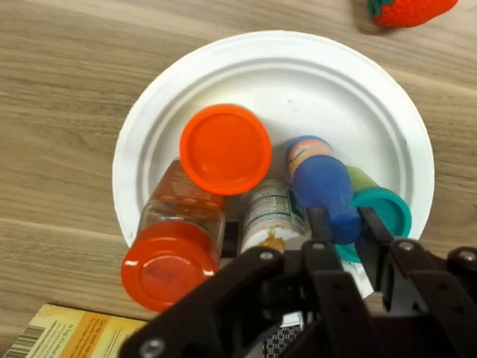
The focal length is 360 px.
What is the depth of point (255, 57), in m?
0.22
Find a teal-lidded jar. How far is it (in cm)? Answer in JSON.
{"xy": [390, 209], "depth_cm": 19.9}
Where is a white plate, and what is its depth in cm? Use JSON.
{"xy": [274, 45], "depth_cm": 21.6}
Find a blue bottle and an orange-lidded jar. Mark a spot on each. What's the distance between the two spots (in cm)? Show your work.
Blue bottle: at (323, 180), depth ~ 18.4 cm
Orange-lidded jar: at (225, 149), depth ~ 20.1 cm
Difference across the image ~ 5.4 cm
Depth difference = 20.1 - 18.4 = 1.7 cm
Total distance = sqrt(difference across the image**2 + depth difference**2) = sqrt(5.4**2 + 1.7**2) = 5.7 cm
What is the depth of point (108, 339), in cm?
28.4
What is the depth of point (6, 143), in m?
0.25
